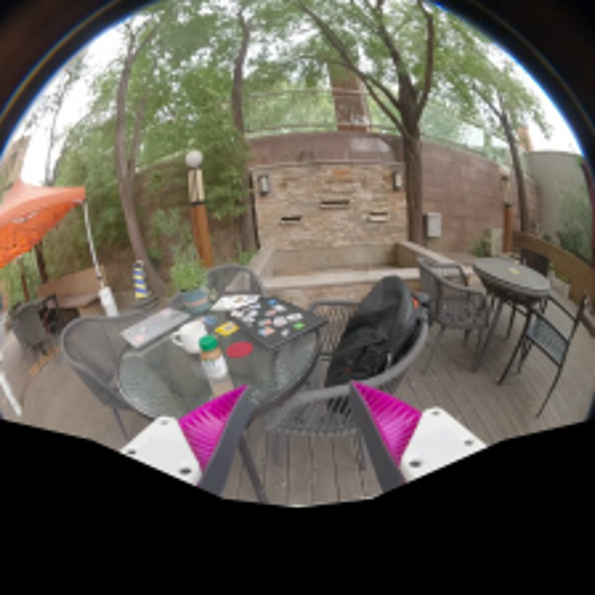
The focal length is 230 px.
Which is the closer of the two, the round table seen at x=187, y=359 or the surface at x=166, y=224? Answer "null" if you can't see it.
the round table seen at x=187, y=359
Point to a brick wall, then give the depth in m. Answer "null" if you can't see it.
x=346, y=192, 3.40 meters
